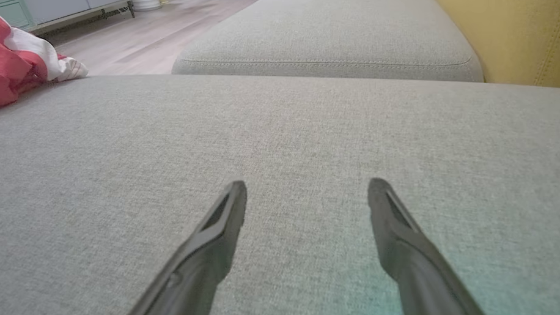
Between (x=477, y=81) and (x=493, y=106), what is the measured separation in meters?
0.279

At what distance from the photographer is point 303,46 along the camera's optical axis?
1.658 ft

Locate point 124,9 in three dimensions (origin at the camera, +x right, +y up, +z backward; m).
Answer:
(-1.522, 1.452, -3.063)

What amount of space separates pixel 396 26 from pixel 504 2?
0.539ft

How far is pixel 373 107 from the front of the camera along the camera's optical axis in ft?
0.757

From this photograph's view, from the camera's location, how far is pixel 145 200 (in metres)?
0.165

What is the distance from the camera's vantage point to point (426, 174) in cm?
15.7

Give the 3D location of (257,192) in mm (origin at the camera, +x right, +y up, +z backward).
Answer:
(-12, -19, -160)

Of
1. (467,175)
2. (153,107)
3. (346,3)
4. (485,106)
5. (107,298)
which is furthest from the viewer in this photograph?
(346,3)

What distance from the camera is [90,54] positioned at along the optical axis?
1.925m

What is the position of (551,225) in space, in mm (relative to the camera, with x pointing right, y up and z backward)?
(122, -30, -123)

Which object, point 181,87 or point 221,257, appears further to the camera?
point 181,87

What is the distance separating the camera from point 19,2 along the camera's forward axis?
6.375 ft

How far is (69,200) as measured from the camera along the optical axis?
174 millimetres

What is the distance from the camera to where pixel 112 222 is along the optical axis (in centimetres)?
15.5

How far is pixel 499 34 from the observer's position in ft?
1.461

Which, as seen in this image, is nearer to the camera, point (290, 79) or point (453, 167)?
point (453, 167)

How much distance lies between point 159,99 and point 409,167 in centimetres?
22.8

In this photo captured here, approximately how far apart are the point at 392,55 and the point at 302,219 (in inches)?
15.89

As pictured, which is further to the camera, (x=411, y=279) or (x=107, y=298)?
(x=107, y=298)

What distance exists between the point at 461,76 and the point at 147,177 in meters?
0.462

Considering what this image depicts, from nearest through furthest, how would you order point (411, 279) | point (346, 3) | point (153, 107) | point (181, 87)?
point (411, 279), point (153, 107), point (181, 87), point (346, 3)

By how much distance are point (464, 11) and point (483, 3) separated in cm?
11.2
